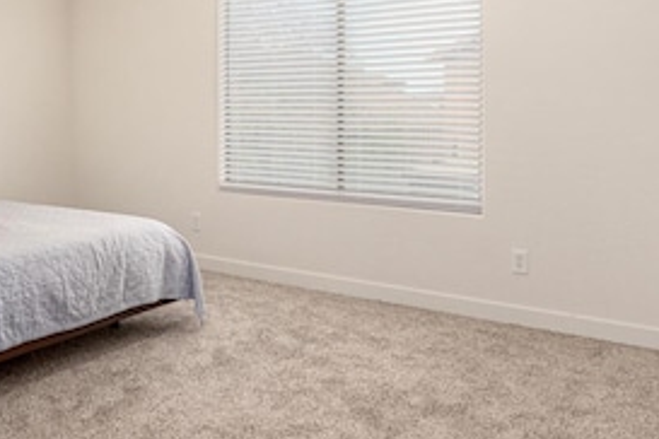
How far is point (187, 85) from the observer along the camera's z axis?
16.1ft

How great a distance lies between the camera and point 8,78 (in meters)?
4.86

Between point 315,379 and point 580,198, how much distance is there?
167 cm

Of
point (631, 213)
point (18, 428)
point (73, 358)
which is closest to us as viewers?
point (18, 428)

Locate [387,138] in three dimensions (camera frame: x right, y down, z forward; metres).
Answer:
(0.31, -0.49, 4.44)

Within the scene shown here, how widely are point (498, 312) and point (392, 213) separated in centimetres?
75

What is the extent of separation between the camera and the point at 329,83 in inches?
180

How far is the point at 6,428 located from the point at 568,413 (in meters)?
2.07

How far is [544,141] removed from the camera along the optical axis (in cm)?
400

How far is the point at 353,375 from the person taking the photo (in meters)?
3.31

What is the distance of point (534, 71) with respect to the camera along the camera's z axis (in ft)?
13.0

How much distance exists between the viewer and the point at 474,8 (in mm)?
4088

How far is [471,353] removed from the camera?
3688mm

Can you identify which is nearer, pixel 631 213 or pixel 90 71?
pixel 631 213

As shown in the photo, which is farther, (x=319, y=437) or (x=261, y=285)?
(x=261, y=285)

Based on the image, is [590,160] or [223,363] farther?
[590,160]

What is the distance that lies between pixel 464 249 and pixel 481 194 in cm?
32

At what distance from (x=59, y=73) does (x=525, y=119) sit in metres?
3.37

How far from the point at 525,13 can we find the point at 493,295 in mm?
1489

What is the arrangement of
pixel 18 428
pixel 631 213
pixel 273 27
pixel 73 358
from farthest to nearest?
pixel 273 27 > pixel 631 213 > pixel 73 358 > pixel 18 428

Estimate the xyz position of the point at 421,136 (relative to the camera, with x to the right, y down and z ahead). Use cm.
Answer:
(49, -49, 433)

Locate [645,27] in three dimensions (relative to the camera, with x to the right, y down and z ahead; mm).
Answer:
(1425, -921, 3714)

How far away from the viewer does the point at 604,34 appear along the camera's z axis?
3.80 meters
